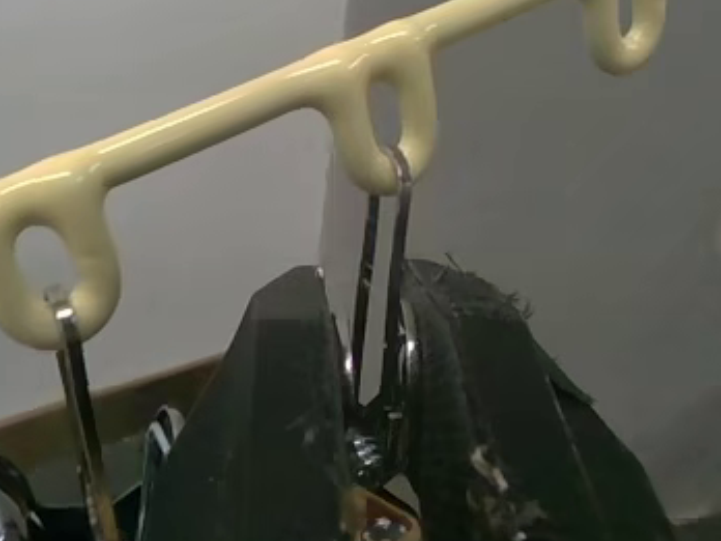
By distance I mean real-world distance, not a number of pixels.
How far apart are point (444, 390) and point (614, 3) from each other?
0.245ft

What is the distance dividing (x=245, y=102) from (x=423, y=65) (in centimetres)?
2.4

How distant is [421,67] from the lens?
0.102 m

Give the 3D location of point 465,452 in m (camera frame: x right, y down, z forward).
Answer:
(0.008, 0.015, 0.069)

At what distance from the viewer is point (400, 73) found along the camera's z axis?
10.1cm

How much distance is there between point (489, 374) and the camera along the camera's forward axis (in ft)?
0.247

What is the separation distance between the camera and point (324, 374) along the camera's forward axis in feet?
0.249

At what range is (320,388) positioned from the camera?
74mm

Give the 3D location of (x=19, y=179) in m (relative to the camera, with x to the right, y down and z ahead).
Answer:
(-0.037, -0.010, 0.085)

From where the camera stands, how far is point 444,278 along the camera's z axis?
0.090 meters

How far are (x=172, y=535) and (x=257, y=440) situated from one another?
1.0 cm

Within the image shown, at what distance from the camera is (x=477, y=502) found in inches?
2.58

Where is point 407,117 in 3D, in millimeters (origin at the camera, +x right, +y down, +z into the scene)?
(6, -20, 103)

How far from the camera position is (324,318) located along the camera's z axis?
8.5 centimetres

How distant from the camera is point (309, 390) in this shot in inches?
2.89
